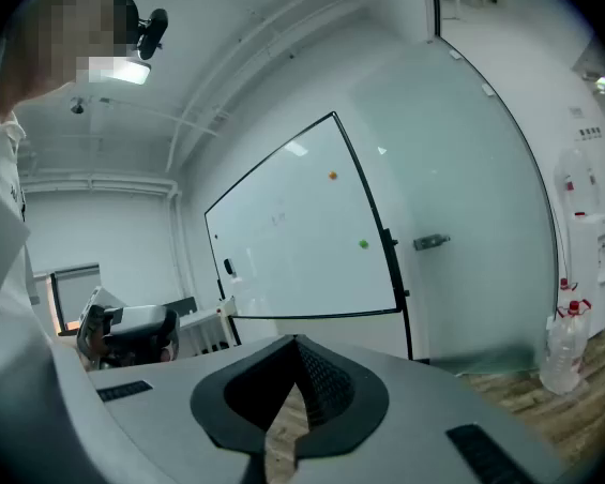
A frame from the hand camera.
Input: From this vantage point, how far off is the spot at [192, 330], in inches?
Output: I'd estimate 78.9 inches.
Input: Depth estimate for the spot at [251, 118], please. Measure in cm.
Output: About 165.9 centimeters.
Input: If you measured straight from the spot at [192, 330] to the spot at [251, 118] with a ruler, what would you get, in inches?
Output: I'd say 121.4 inches.
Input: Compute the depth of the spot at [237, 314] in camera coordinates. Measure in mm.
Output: The camera is 1136 millimeters from the spot at [237, 314].
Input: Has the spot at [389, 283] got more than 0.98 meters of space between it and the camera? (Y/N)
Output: N
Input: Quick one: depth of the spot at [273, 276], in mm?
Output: The depth is 902 millimeters.
